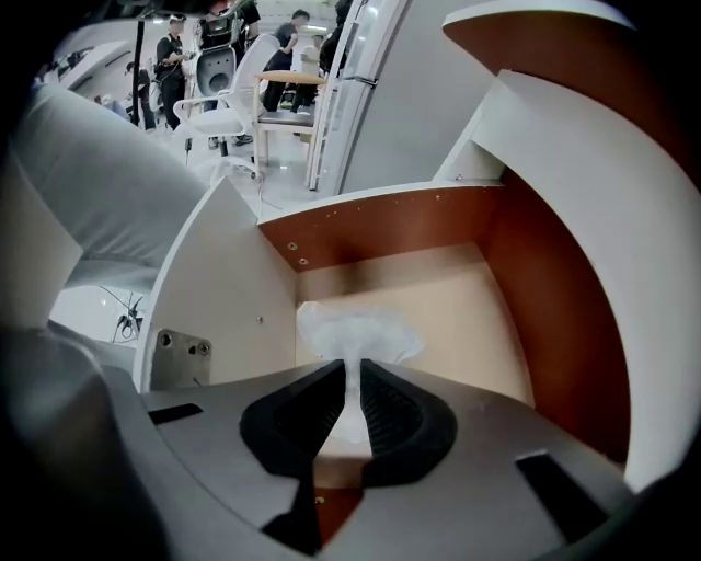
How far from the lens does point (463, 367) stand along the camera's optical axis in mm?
148

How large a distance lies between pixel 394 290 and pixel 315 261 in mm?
109

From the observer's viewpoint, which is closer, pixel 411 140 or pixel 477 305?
pixel 477 305

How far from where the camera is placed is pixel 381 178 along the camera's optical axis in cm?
53.5

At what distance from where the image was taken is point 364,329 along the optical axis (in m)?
0.12

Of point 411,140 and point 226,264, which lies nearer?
point 226,264

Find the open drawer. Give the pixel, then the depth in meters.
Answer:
[438, 237], 0.196 meters

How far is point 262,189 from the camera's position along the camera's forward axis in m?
0.90

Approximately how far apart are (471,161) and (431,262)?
128 millimetres

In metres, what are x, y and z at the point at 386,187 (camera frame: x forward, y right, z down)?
(0.145, 0.032, -0.086)

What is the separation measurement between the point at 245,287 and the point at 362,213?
12.7 cm

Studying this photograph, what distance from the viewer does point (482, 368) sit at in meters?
0.14

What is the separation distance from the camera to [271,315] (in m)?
0.15

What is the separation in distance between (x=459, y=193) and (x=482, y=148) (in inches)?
2.01

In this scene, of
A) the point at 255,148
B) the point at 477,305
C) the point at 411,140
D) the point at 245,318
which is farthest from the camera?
the point at 255,148

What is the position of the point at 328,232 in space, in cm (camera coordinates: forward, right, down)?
(17.5, -2.6, -5.0)

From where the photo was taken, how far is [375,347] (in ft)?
0.37

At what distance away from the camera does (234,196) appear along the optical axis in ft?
0.40
